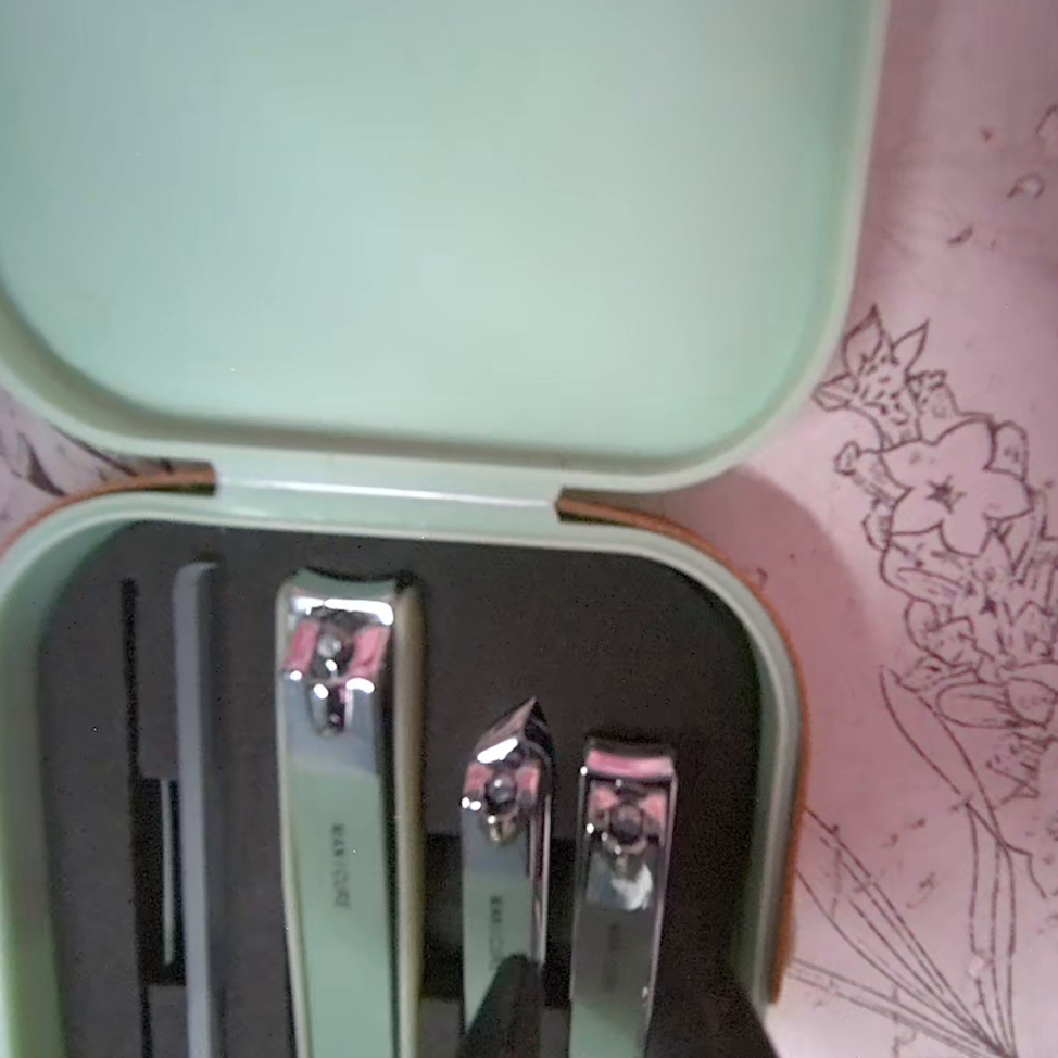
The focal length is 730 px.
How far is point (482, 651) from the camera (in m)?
0.100
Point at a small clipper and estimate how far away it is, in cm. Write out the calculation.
Position in the image: (626, 773)
Edges: (574, 911), (661, 916)
Apparent size = √((661 - 574)² + (916 - 911)²) = 87 px
Physical size ≈ 1.3 cm
Distance = focal length · physical size / apparent size = 730 · 1.3 / 87 = 10.9 cm
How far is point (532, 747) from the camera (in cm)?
10.1
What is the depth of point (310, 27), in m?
0.086
